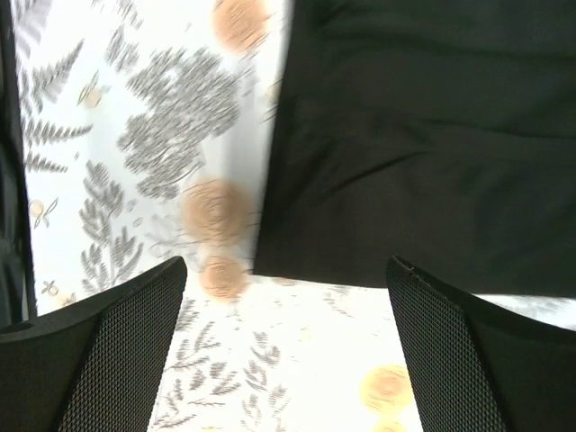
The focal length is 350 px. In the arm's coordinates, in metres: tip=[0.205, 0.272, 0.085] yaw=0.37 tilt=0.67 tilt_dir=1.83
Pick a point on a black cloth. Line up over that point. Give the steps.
Black cloth: at (425, 139)
Spot straight below the gripper: (277, 228)
Gap right in the image ≈ 0.086 m
Gap up in the image ≈ 0.053 m
Image right, in the arm's axes = (cos(yaw), sin(yaw)) = (cos(0.37), sin(0.37)) = (0.932, 0.362)
Image up, in the arm's axes = (-sin(yaw), cos(yaw)) = (-0.362, 0.932)
Move = gap right × image right + gap up × image up = 0.086 × (0.932, 0.362) + 0.053 × (-0.362, 0.932) = (0.061, 0.081) m
Goal = tip + move = (0.205, 0.272) + (0.061, 0.081) = (0.266, 0.353) m
Distance to move = √(0.061² + 0.081²) = 0.101 m
Lined up before the move (within 0.02 m)? 0.101 ≥ 0.02, so no
